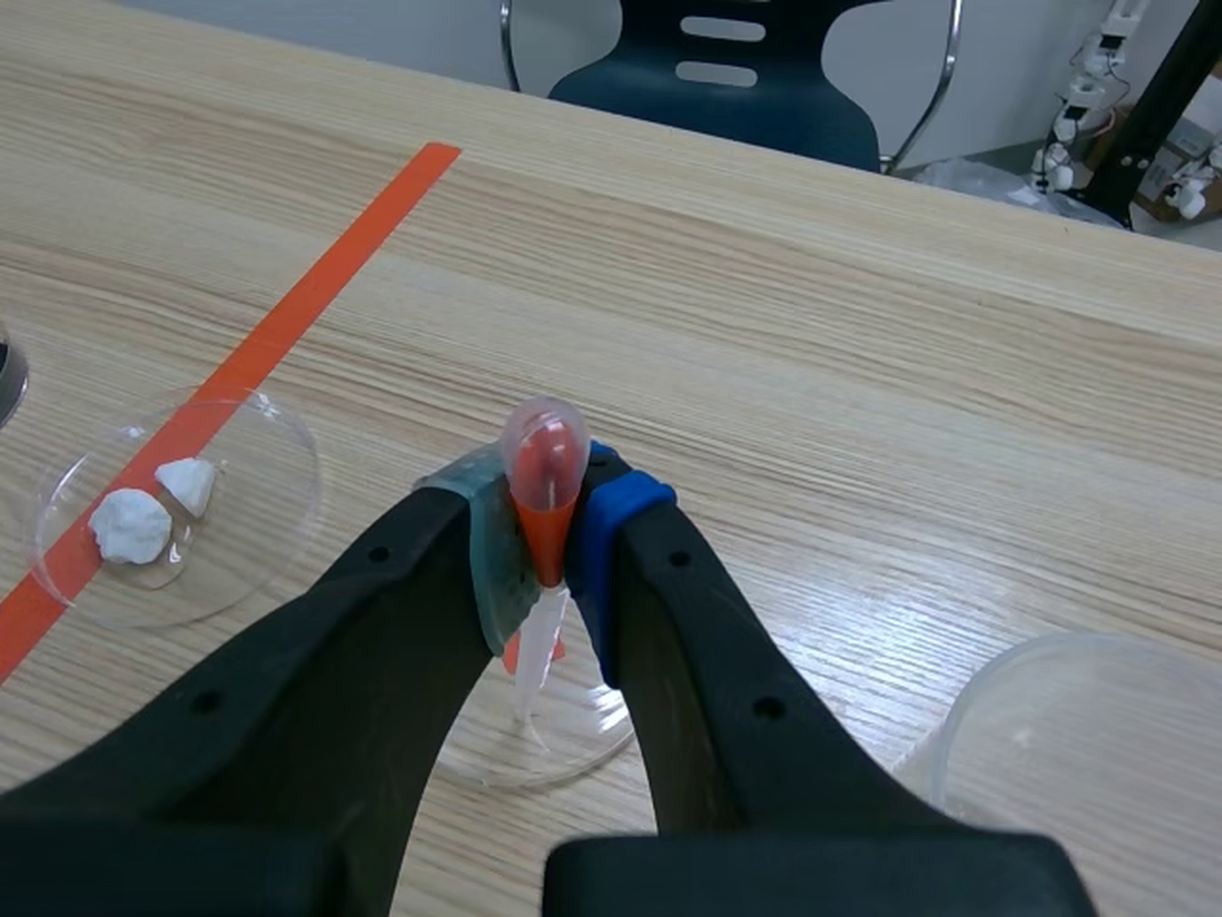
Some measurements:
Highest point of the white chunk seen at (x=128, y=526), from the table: 16 millimetres
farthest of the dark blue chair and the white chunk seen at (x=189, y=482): The dark blue chair
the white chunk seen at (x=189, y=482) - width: 17 millimetres
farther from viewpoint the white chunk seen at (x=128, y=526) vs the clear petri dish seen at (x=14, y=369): The clear petri dish
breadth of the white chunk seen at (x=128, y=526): 26 millimetres
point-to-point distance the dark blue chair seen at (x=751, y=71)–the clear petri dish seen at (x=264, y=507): 927 millimetres
